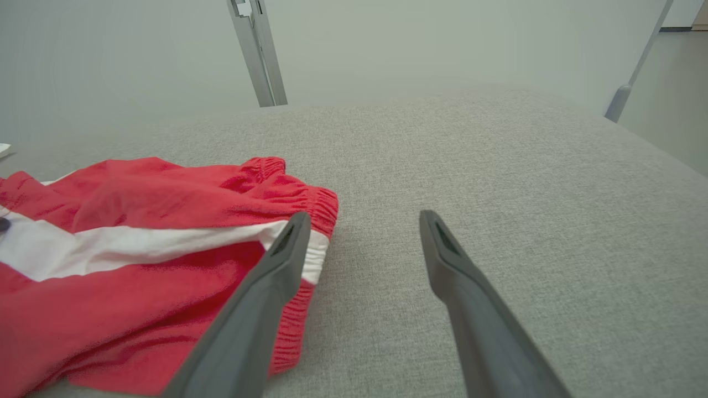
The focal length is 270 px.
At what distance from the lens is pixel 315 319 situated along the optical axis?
161mm

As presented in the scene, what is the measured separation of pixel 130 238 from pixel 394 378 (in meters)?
0.17

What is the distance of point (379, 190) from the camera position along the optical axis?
236 mm

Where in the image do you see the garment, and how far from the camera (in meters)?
(139, 221), 0.149 meters

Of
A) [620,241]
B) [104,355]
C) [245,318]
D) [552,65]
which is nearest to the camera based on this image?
[245,318]

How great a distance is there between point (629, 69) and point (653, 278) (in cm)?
91.4

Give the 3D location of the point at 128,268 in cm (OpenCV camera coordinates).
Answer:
(-13.1, 4.1, 15.5)

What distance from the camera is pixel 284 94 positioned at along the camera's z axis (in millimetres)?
712

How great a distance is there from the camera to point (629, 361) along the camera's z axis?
12.9 cm

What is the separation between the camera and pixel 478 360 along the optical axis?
6.0 centimetres

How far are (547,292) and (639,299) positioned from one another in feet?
0.17

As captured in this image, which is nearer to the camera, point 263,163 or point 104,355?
point 104,355

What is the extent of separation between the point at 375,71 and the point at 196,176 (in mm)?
596

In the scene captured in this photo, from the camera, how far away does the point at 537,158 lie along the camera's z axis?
0.26m

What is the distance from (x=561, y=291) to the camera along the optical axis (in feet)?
0.53

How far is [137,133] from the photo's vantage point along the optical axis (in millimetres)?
381

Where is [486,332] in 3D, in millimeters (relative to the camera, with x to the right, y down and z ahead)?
(31, 31, 62)

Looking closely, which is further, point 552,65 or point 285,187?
point 552,65
